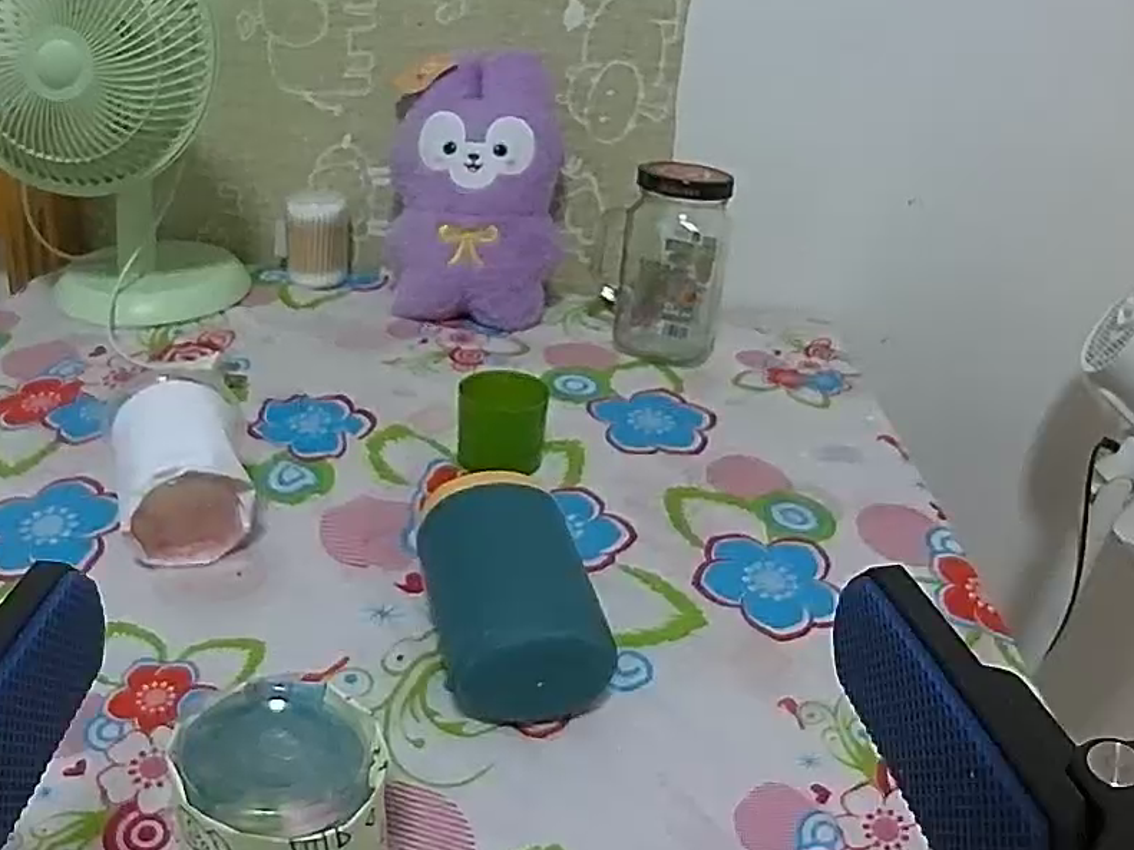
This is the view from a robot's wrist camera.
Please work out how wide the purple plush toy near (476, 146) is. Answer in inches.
approximately 5.1 in
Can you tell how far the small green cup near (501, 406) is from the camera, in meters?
approximately 0.517 m
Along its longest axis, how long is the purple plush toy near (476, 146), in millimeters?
approximately 221 mm
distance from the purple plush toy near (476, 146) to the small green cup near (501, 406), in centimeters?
approximately 25.8 cm
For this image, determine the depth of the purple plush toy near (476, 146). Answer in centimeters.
approximately 69.3 cm
